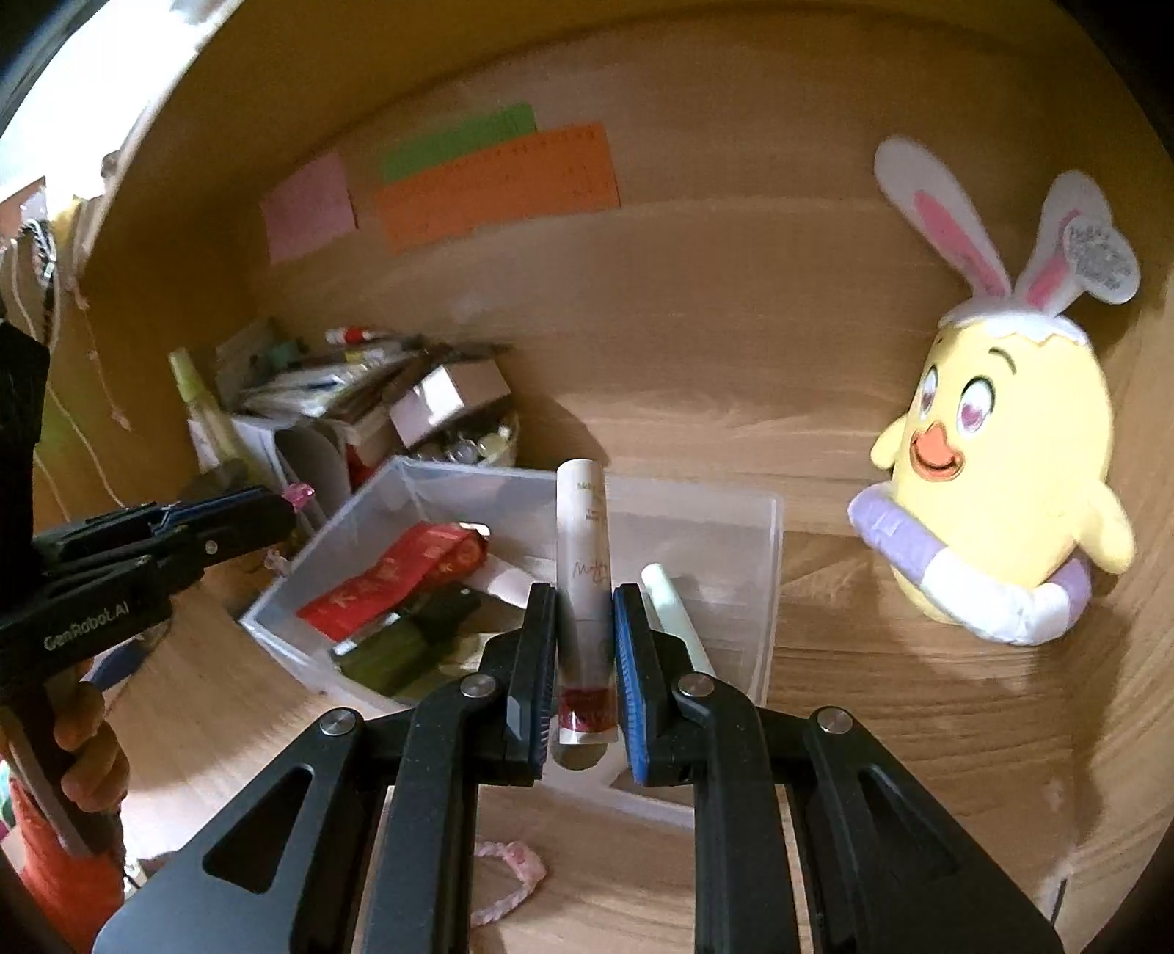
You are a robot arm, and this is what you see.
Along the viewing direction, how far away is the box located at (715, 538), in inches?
9.6 in
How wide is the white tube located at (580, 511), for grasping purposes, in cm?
1.4 cm
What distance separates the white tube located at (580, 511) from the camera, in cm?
12.8 cm
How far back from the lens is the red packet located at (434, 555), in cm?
27.2 cm
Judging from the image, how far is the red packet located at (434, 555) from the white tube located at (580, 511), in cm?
17.4 cm
